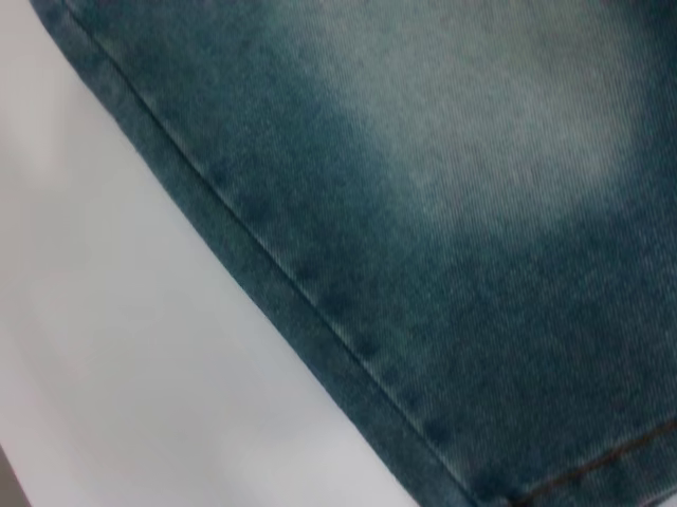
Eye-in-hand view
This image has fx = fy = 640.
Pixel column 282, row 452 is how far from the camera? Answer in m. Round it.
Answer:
0.22
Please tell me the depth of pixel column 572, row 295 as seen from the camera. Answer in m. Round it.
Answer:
0.20
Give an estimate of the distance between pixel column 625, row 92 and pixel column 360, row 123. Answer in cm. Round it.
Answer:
9
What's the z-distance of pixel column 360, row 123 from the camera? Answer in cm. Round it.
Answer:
23
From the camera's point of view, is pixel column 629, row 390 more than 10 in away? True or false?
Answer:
false
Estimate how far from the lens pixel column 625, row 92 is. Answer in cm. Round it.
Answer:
20
